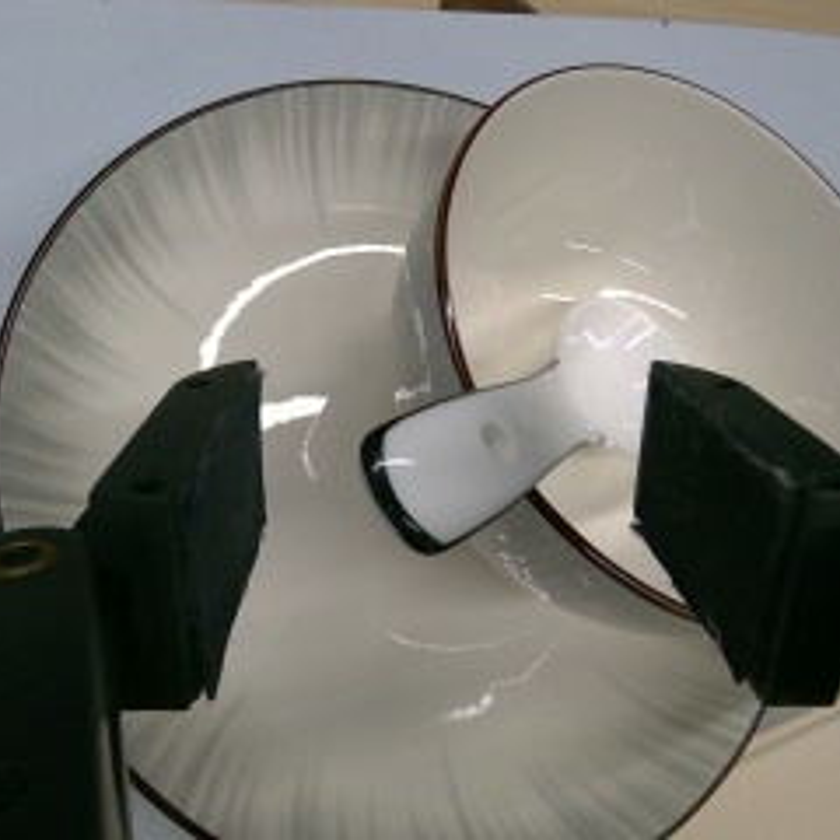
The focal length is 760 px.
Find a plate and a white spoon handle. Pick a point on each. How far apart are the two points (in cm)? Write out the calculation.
Plate: pixel (435, 708), depth ~ 16.4 cm
White spoon handle: pixel (460, 456), depth ~ 9.7 cm
Difference in the image plane ~ 5.8 cm
Depth difference = 16.4 - 9.7 = 6.7 cm
Total distance = sqrt(difference in the image plane**2 + depth difference**2) = sqrt(5.8**2 + 6.7**2) = 8.9 cm
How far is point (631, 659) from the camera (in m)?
0.178
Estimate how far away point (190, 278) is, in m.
0.176
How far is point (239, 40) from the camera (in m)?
0.220
